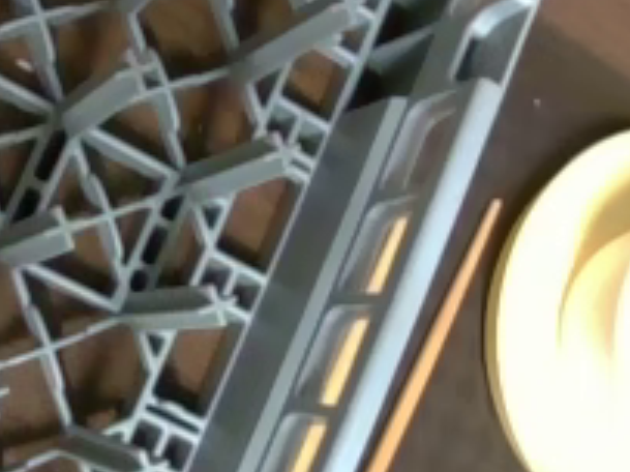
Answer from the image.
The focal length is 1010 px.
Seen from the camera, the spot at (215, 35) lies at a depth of 41.2cm.
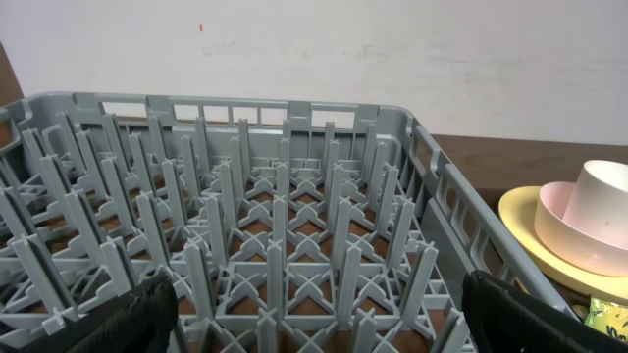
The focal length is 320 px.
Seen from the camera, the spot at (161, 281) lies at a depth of 8.7cm.
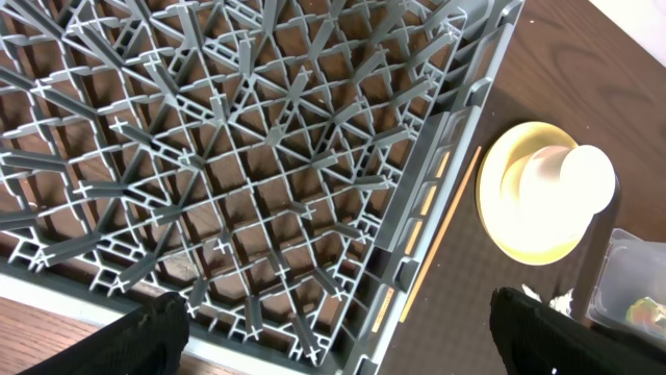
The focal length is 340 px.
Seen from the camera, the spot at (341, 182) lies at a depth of 38.2cm.
